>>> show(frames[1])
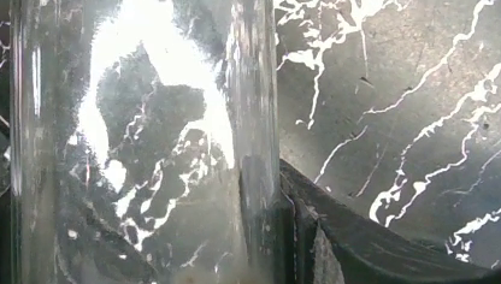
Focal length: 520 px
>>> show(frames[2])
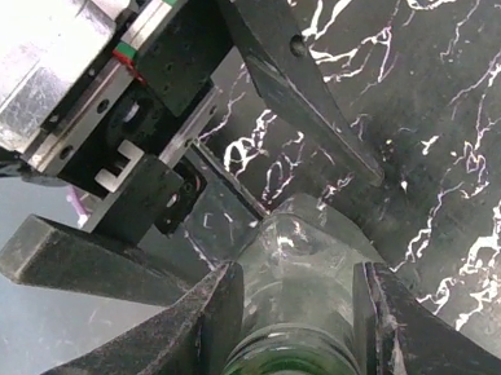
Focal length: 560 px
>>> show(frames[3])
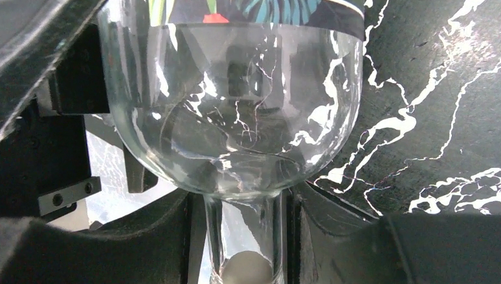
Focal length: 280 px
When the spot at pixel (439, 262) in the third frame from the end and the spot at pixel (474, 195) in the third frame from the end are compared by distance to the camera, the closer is the spot at pixel (439, 262) in the third frame from the end.
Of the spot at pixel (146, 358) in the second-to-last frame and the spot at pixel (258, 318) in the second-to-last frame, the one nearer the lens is the spot at pixel (146, 358) in the second-to-last frame.
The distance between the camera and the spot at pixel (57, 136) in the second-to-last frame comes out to 0.20 m.
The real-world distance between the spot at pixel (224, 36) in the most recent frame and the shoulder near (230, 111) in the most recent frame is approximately 0.02 m.
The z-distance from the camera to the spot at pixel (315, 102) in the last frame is 0.09 m.
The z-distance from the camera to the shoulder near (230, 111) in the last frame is 0.08 m.
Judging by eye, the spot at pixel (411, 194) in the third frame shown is 0.22 m from the camera.
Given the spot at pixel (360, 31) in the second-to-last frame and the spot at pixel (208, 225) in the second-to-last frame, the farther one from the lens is the spot at pixel (208, 225) in the second-to-last frame.
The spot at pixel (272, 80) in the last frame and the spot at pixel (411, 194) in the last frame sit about 0.20 m from each other.
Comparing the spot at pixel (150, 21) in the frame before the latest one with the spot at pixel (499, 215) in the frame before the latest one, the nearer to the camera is the spot at pixel (150, 21) in the frame before the latest one.
